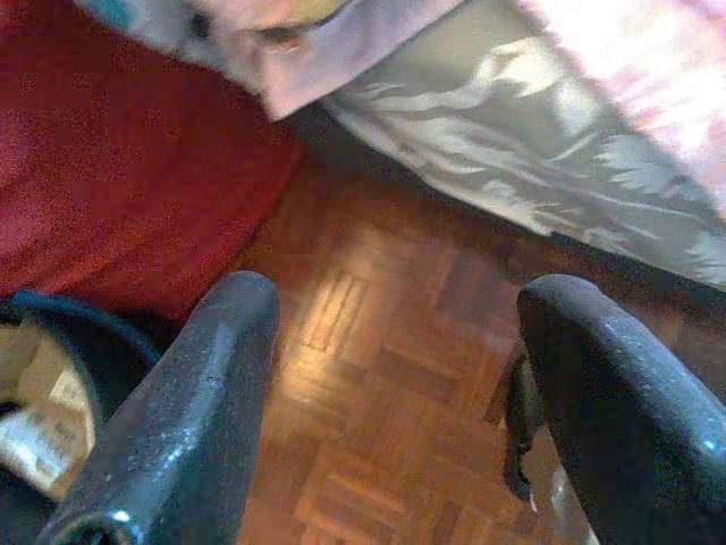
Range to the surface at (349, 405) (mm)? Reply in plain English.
The surface at (349, 405) appears at a camera distance of 673 mm.

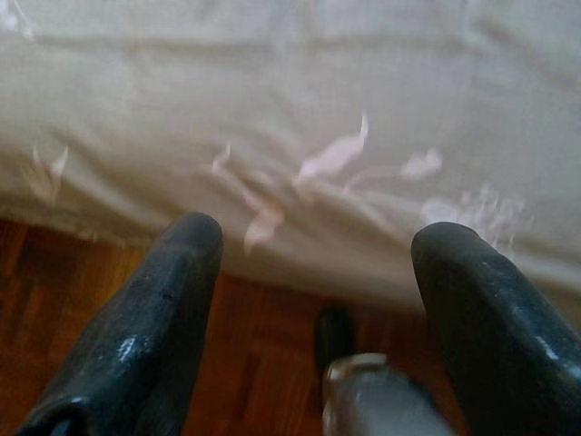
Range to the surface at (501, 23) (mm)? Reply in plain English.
The surface at (501, 23) appears at a camera distance of 267 mm.

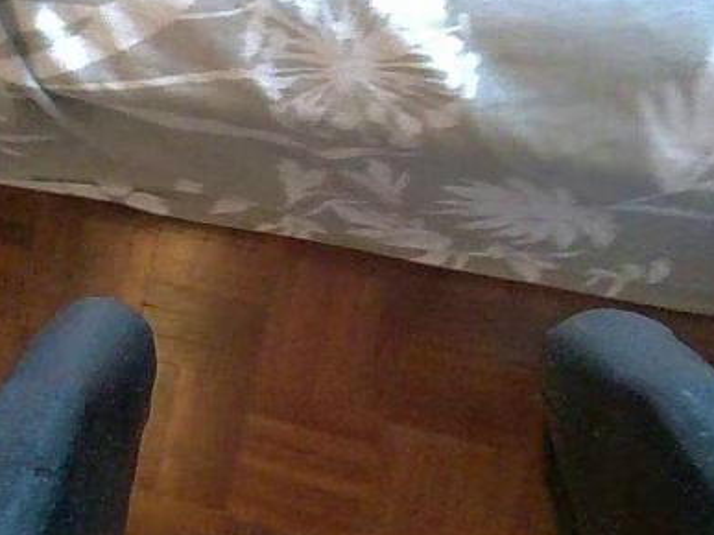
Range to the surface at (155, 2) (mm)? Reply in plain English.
The surface at (155, 2) appears at a camera distance of 289 mm.

